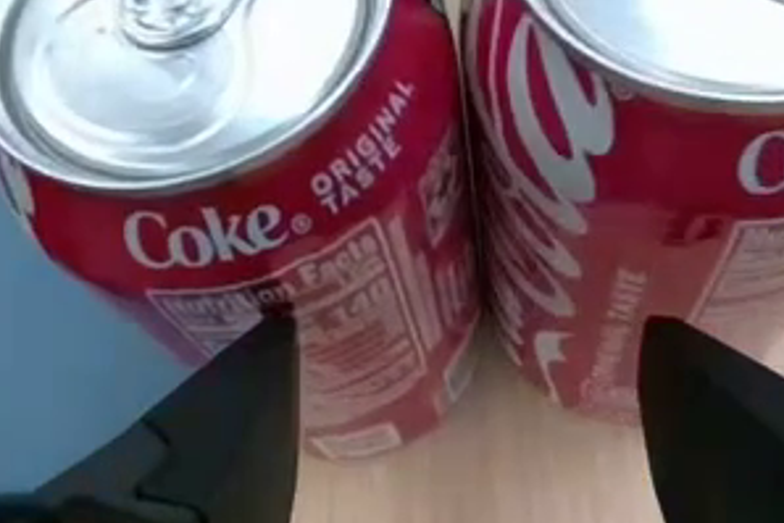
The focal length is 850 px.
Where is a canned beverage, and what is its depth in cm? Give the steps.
Pixel: (211, 64)
Edges: (72, 272), (448, 30)
Apparent span = sqrt((448 - 72)^2 + (272 - 30)^2) = 447 px
Physical span ≈ 5.4 cm
Depth = focal length * physical span / apparent span = 850 * 5.4 / 447 = 10.3 cm
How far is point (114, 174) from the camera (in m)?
0.090
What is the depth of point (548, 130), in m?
0.100
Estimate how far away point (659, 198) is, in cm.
9.6
